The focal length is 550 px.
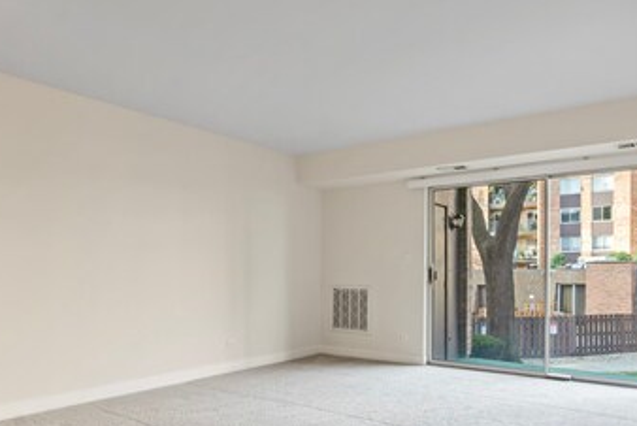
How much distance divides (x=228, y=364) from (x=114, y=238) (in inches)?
76.2

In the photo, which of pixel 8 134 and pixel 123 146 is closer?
pixel 8 134

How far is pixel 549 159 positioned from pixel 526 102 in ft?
2.86

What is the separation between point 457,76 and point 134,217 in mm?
2968

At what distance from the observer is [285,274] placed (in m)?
6.70

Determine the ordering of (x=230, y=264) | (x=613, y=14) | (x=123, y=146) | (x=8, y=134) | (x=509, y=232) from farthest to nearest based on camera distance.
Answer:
(x=509, y=232) → (x=230, y=264) → (x=123, y=146) → (x=8, y=134) → (x=613, y=14)

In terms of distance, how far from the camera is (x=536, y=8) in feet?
10.9

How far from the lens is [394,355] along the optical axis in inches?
259

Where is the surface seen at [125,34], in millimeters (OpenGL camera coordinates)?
(-1221, 1095, -3527)

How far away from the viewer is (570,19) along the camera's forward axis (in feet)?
11.4

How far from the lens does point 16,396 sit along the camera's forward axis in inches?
155

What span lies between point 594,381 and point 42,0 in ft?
18.3

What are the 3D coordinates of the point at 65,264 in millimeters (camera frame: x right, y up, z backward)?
(-2106, -434, -4396)

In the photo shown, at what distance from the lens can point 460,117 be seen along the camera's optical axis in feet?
18.0

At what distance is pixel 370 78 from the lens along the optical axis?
4400mm

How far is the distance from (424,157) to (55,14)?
152 inches

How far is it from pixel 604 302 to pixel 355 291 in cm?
300

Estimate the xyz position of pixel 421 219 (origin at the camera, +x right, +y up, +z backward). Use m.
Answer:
(1.17, -0.11, -6.61)

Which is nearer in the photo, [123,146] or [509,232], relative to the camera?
[123,146]

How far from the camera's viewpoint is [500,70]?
4281mm

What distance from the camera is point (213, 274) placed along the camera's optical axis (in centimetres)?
575

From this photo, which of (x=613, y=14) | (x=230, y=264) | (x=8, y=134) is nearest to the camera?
(x=613, y=14)
